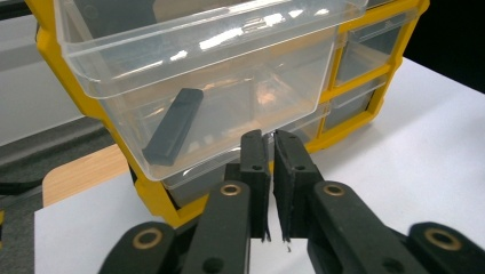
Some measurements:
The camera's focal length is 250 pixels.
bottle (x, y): not in frame
